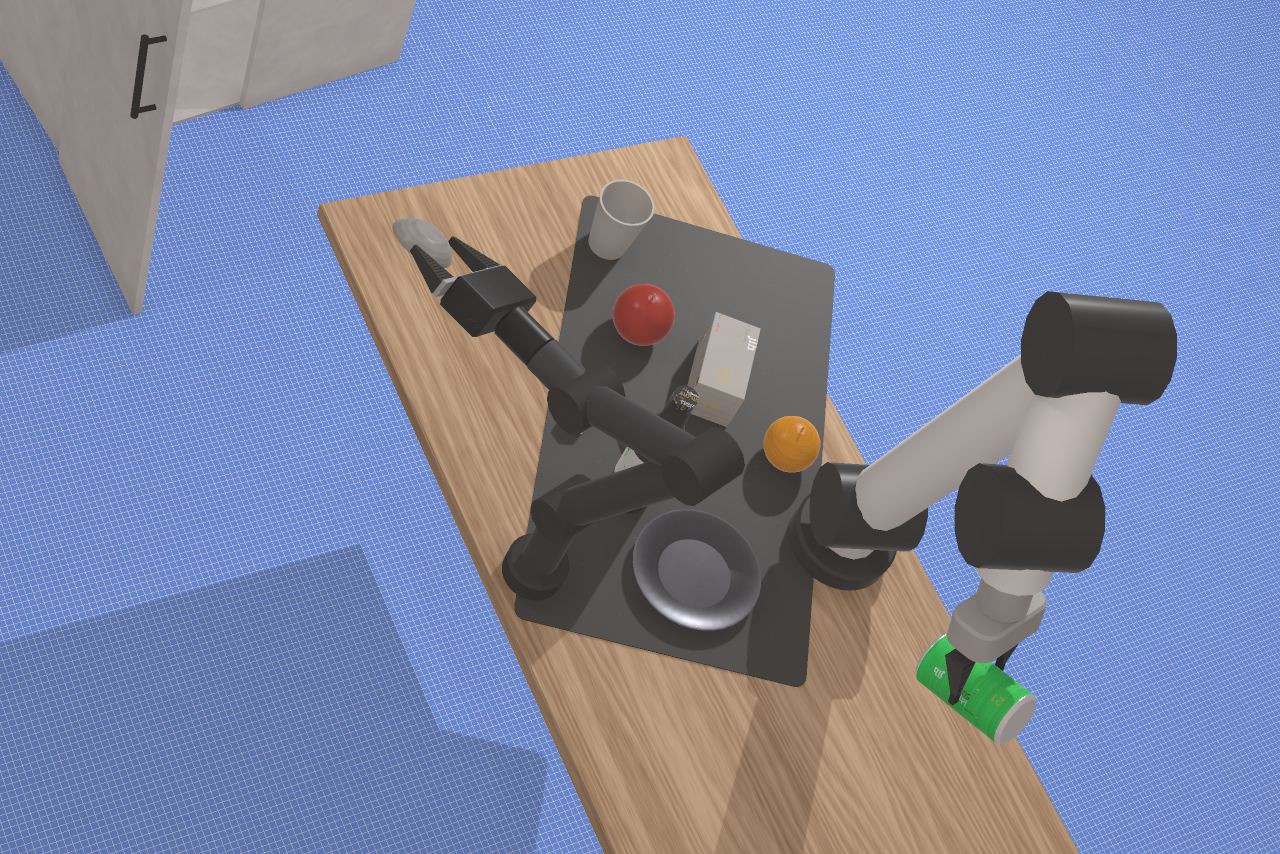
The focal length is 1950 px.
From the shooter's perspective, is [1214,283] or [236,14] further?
[1214,283]

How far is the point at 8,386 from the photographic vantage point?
2.98 meters

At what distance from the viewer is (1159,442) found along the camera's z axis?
11.939 ft

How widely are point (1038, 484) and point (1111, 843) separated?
142.4cm

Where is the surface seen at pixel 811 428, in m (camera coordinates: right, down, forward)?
(0.220, 0.002, 2.507)

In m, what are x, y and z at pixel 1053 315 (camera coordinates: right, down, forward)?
(0.405, -0.109, 1.911)

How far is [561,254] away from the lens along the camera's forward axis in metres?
2.62

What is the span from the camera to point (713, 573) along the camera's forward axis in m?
2.42

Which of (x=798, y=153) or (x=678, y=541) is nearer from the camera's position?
(x=678, y=541)

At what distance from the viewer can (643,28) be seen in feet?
12.44

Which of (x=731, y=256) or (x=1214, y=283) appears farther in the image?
(x=1214, y=283)

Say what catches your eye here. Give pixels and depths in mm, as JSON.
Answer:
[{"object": "cup", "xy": [619, 218], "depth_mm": 2639}, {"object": "can", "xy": [979, 694], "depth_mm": 2094}]

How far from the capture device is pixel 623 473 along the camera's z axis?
208.2 centimetres

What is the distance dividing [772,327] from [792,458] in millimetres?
243

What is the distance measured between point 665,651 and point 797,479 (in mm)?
328

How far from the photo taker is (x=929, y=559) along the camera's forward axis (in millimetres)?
3341

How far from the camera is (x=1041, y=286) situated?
375.5cm

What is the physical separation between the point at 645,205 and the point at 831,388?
0.96 meters
